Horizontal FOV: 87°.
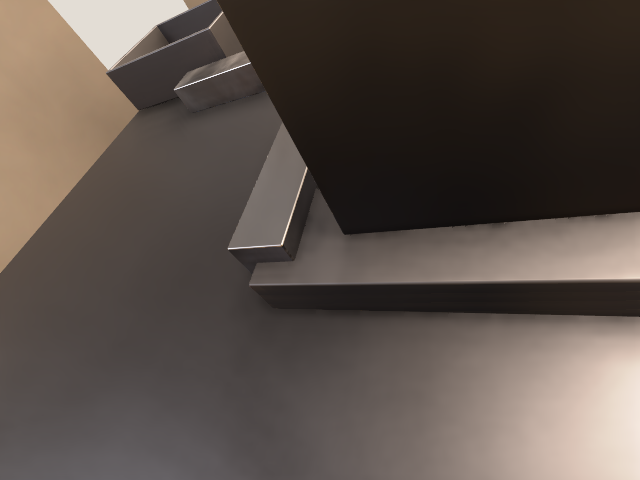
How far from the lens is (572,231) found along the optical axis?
0.183m

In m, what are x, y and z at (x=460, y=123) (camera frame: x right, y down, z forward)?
(0.065, -0.054, 0.155)

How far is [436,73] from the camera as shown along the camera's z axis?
0.139 metres

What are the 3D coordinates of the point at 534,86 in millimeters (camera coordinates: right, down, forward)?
(86, -62, 135)

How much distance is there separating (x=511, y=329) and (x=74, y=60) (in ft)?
7.167

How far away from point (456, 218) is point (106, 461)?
30.7 centimetres

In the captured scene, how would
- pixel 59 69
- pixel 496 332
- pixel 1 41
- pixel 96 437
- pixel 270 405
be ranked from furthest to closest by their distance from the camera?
pixel 59 69 → pixel 1 41 → pixel 96 437 → pixel 270 405 → pixel 496 332

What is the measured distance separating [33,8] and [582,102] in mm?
2198

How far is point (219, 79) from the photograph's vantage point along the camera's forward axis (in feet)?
1.833

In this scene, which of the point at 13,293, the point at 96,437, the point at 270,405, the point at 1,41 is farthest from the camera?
the point at 1,41

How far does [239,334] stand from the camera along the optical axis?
27.8cm

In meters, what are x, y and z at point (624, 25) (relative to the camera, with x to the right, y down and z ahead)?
(0.103, -0.072, 0.114)

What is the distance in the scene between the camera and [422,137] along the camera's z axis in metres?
0.165

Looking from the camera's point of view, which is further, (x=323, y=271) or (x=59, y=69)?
(x=59, y=69)

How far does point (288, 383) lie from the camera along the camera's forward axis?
236mm

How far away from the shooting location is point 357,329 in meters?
0.241

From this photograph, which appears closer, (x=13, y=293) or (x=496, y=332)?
(x=496, y=332)

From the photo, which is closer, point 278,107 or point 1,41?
point 278,107

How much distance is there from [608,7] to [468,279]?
126 mm

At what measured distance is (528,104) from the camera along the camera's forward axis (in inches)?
5.58

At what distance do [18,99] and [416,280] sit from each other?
1939mm

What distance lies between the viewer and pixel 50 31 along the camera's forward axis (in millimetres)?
1574

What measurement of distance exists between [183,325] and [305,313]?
0.123 m
